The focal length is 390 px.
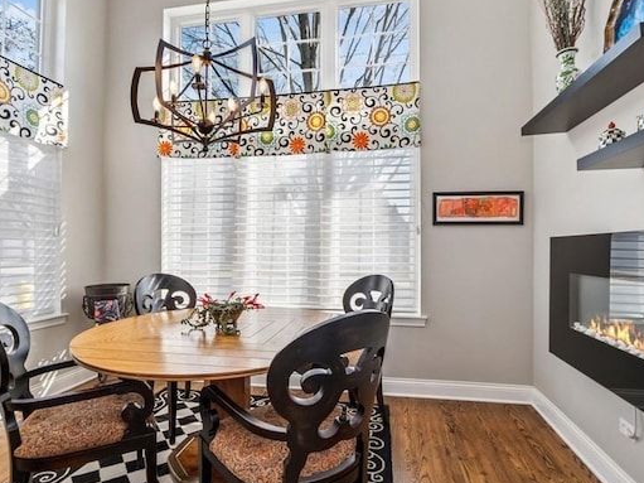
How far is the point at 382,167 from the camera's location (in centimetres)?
331

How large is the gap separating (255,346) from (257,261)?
1.74 meters

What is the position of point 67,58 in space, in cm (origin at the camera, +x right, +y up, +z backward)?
(-222, 159, -333)

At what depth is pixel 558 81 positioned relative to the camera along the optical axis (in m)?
2.26

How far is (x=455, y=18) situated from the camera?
3179 millimetres

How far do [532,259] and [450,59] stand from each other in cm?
172

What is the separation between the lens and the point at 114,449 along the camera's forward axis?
156cm

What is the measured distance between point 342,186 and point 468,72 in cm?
136

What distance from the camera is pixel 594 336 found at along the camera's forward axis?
2.10m

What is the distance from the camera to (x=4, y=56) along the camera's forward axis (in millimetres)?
2863

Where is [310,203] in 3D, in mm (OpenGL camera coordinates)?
(-102, 332, -3406)

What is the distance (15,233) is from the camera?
2910 mm

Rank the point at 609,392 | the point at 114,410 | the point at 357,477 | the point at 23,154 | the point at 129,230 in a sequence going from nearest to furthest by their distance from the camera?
the point at 357,477
the point at 114,410
the point at 609,392
the point at 23,154
the point at 129,230

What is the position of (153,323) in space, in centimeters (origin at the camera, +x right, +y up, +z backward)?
(-97, -47, -223)

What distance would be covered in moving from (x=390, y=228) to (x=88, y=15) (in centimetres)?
339

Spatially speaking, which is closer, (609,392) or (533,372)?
(609,392)

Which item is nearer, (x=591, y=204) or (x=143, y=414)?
(x=143, y=414)

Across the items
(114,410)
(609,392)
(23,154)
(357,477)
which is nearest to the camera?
(357,477)

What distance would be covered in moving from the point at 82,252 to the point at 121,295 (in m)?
0.63

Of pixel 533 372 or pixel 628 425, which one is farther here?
pixel 533 372

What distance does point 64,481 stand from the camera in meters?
2.00

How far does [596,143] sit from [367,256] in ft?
5.73

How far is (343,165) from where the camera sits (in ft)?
11.0
